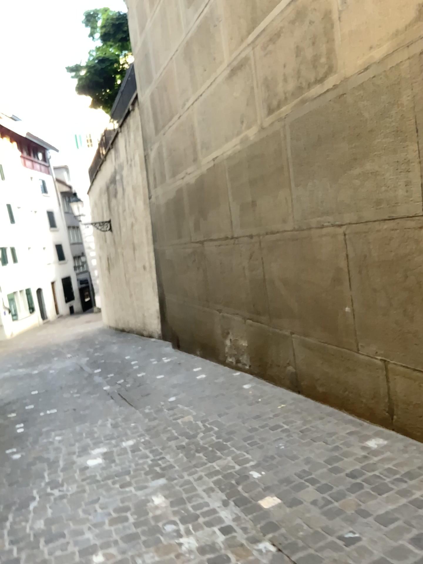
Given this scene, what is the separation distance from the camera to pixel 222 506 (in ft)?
8.38

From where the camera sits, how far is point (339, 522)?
2221mm

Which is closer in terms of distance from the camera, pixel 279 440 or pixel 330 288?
pixel 279 440

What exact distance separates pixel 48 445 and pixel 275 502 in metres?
2.30

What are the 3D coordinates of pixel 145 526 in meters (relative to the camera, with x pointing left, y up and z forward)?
(0.34, -1.30, 2.46)

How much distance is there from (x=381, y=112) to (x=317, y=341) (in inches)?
73.3

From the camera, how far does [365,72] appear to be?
2814mm

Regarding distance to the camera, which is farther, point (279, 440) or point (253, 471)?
point (279, 440)

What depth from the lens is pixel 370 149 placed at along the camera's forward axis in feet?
9.42

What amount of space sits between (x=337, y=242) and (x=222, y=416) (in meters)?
1.78

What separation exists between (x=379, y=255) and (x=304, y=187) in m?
0.95

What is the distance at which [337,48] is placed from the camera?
3.04 meters

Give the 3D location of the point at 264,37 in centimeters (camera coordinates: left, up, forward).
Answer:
(-44, 196, 390)

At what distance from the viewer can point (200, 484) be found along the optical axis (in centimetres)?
286

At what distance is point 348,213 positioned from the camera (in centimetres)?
319

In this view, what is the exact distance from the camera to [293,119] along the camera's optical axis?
3.65 m

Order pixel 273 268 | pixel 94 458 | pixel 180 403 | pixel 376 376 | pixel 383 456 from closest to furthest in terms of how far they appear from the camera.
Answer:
pixel 383 456 < pixel 376 376 < pixel 94 458 < pixel 273 268 < pixel 180 403

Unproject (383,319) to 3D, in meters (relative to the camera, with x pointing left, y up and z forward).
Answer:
(-1.10, -0.28, 3.02)

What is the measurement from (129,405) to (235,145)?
9.41ft

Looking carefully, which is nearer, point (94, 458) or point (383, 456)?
point (383, 456)

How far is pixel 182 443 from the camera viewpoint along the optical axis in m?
3.61

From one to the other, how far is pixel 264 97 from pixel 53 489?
3.41 meters

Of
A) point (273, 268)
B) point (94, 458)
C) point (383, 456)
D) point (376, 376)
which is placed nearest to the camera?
point (383, 456)
